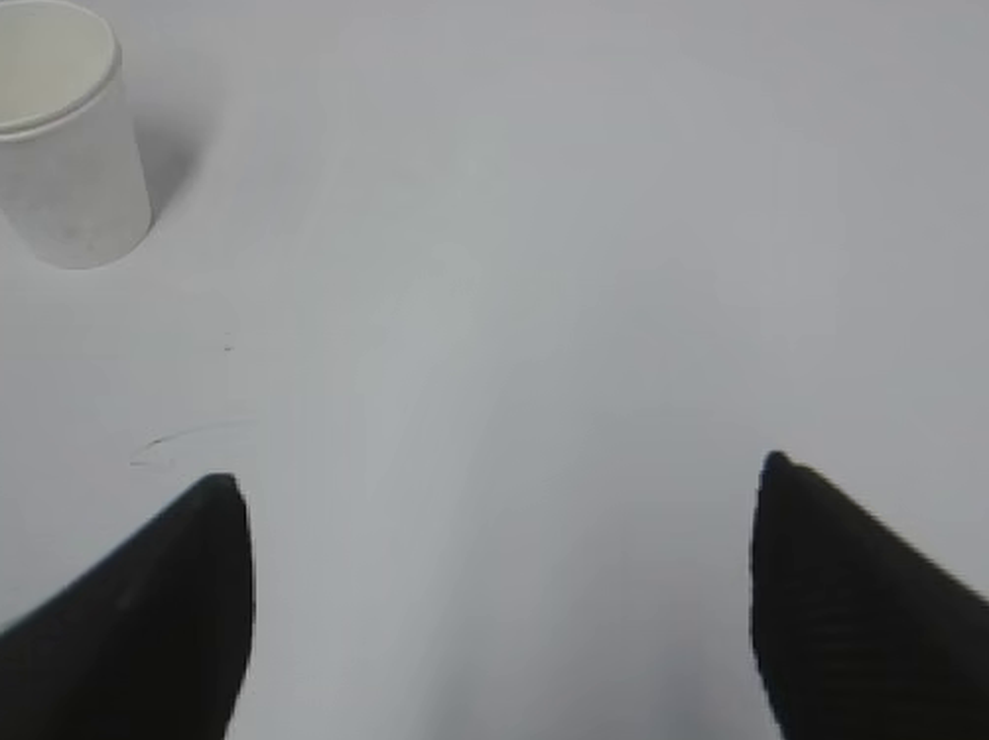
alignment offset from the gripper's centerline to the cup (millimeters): left by 188 / up by 3
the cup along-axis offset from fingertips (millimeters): 299
